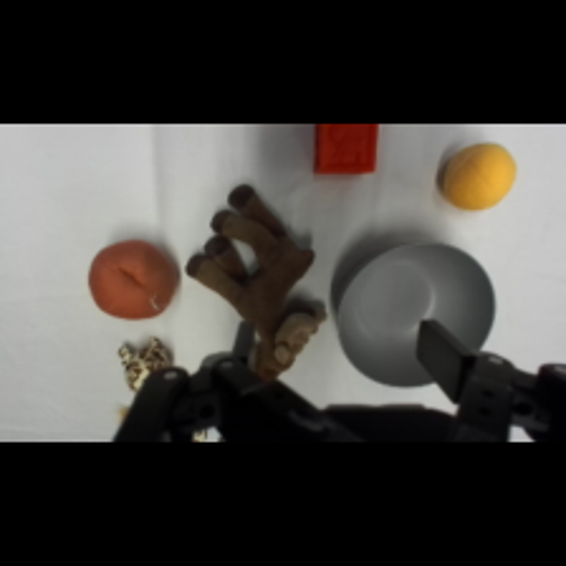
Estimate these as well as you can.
Question: Is it more than 570 millimeters from the camera to the pale plush toy located at column 145, row 360? Answer yes or no.
Answer: No

Question: For my depth test, please say which of the spot at column 544, row 324 and the deer located at column 258, row 271 is the farther object.
Answer: spot at column 544, row 324

Question: Determine whether the spot at column 536, row 413 is positioned at a distance of less than 42 millimeters from the camera. Answer yes or no.
Answer: No

Question: how far is it the pale plush toy located at column 145, row 360 to the deer located at column 258, row 271
(Unit: mm) Leave out the unit.
Answer: 200

Question: What depth does the camera see the spot at column 145, row 289 at? (Unit: mm) Leave out the unit.
Answer: 341

Question: Depth to the grey bowl located at column 410, row 304, please. (Unit: mm) Leave out the unit.
Answer: 400

Question: Which is at less depth: the spot at column 428, row 195 or the spot at column 534, row 387?
Answer: spot at column 534, row 387

